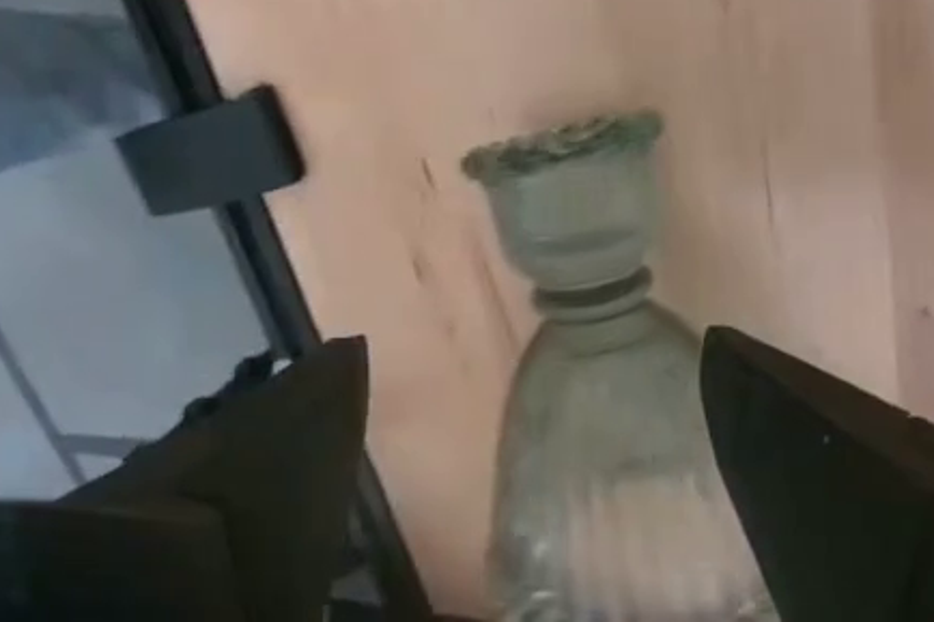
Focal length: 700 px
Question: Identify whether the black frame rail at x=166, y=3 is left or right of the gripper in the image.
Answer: Left!

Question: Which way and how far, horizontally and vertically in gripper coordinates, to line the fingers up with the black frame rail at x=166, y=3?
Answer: Go 8.8cm to the left and 5.0cm up.

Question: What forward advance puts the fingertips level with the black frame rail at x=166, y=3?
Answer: Still 8.8cm.

